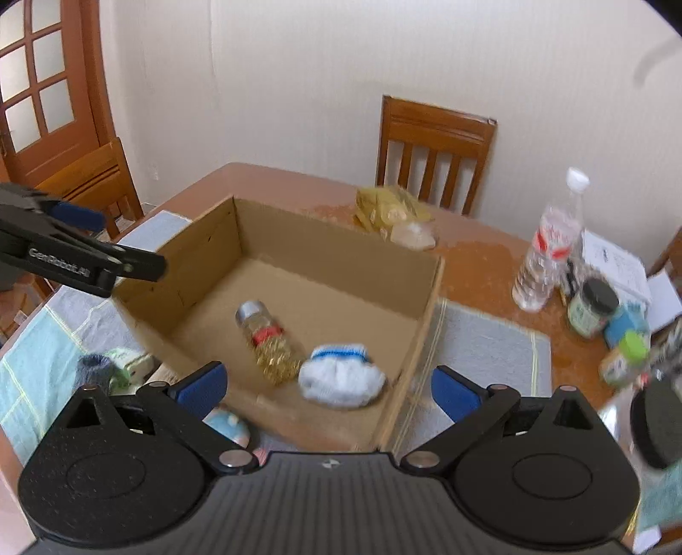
### Checking: how far is the spot at (x=448, y=62) from my camera right now?
Options: 75.1cm | 135.9cm | 245.9cm | 444.9cm
75.1cm

### Of the spot at (x=383, y=54) and the spot at (x=113, y=358), which sits deeper in the scene?
Options: the spot at (x=113, y=358) | the spot at (x=383, y=54)
the spot at (x=383, y=54)

### The spot at (x=262, y=232) and the spot at (x=540, y=483): which one is nearer to the camera?
Options: the spot at (x=540, y=483) | the spot at (x=262, y=232)
the spot at (x=540, y=483)

### Which one is closer up, the spot at (x=123, y=86) or the spot at (x=272, y=212)?
Options: the spot at (x=123, y=86) | the spot at (x=272, y=212)
the spot at (x=272, y=212)

### need distance the spot at (x=123, y=86) to the spot at (x=448, y=62)
Options: 355.3cm | 207.4cm | 1042.8cm | 608.7cm
207.4cm

